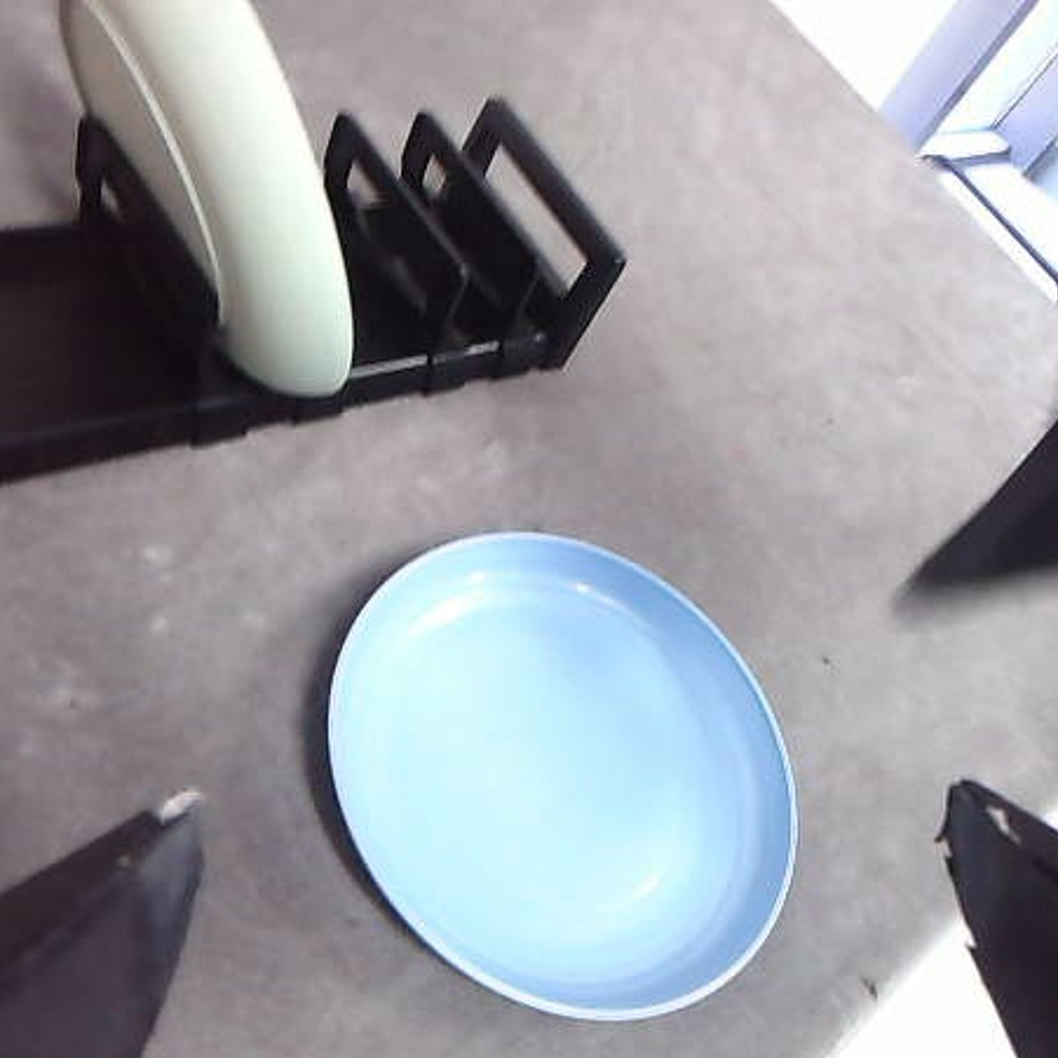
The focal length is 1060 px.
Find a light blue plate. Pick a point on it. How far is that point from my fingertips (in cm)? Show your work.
Where the fingertips would meet: pixel (584, 820), depth ≈ 12.3 cm
Light blue plate: pixel (566, 780), depth ≈ 42.9 cm
Forward = object depth − fingertip depth = 42.9 − 12.3 = 30.6 cm
Right of the fingertips ≈ -0.5 cm
Down from the fingertips ≈ 5.8 cm
Total distance = √(forward² + right² + down²) = √(30.6² + (-0.5)² + 5.8²) = 31.1 cm
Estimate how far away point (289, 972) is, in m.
0.348
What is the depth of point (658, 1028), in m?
0.394
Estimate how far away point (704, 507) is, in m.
0.569
